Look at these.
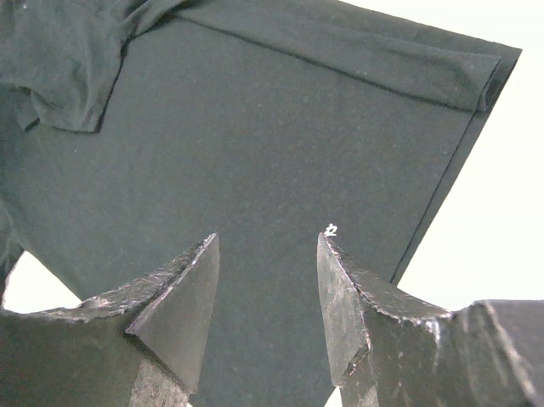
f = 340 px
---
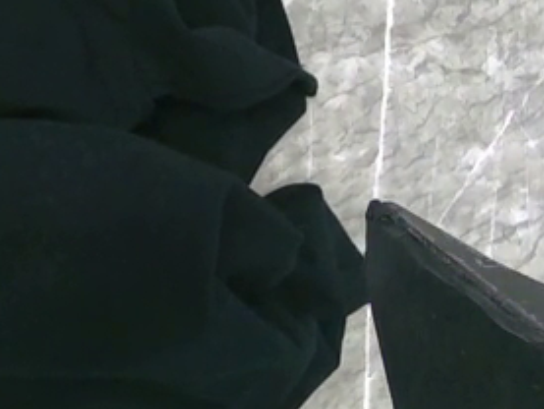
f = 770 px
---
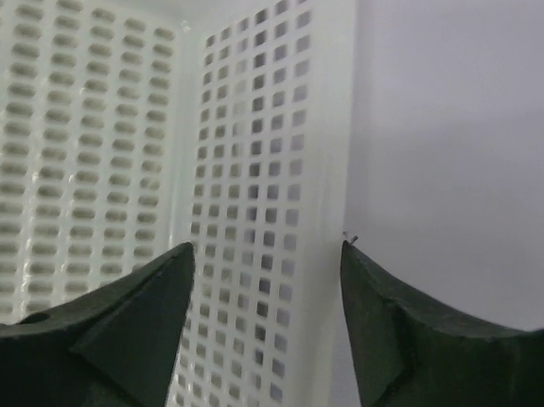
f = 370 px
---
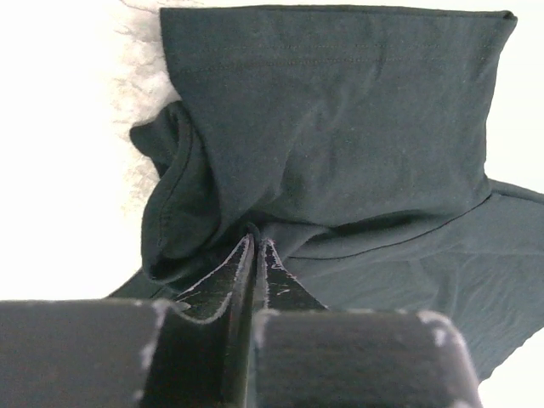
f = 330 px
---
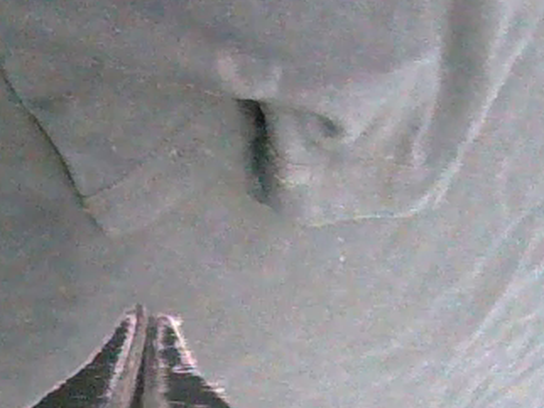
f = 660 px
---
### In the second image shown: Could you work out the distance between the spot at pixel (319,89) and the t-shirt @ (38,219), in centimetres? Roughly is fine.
21 centimeters

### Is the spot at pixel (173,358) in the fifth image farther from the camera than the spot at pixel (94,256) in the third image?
No

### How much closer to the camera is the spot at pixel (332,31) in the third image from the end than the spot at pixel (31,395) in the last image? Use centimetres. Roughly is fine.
4 centimeters

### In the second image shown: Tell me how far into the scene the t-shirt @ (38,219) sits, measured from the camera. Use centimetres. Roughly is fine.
23 centimeters

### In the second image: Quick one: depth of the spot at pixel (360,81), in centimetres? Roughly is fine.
42 centimeters

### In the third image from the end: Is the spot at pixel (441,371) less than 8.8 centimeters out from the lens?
Yes

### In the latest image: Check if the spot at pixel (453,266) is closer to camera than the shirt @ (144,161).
No

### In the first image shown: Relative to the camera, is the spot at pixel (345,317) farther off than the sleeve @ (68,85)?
No

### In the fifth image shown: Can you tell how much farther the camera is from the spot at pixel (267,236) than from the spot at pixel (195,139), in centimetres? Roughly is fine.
4 centimeters

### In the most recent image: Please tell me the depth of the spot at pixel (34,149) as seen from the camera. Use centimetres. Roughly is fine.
16 centimeters

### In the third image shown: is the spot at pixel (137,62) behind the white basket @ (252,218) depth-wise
Yes

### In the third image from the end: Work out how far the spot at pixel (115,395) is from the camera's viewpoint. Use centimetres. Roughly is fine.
8 centimeters

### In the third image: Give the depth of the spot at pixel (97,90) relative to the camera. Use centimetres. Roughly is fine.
19 centimeters

